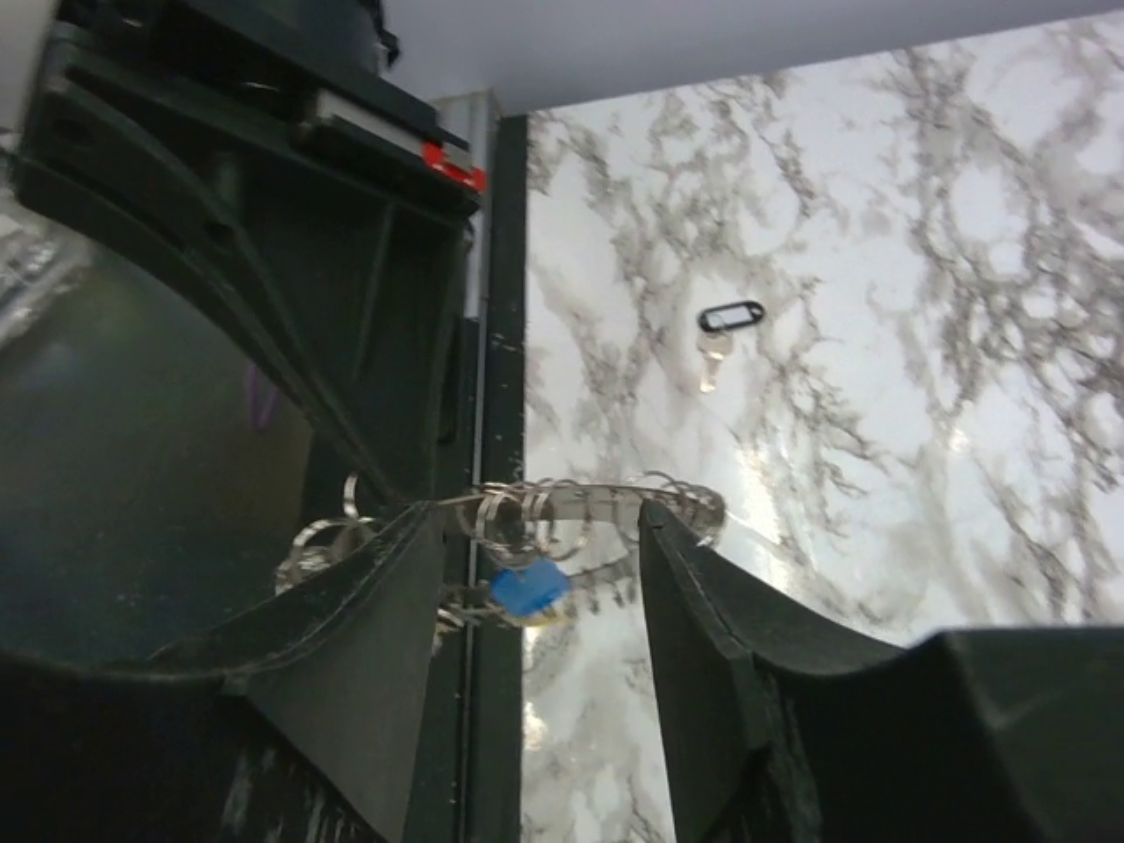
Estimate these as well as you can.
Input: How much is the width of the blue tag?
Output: 2.3 cm.
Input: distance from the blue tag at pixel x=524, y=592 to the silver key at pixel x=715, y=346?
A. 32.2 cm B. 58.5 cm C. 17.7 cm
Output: A
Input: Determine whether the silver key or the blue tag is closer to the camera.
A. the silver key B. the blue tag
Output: B
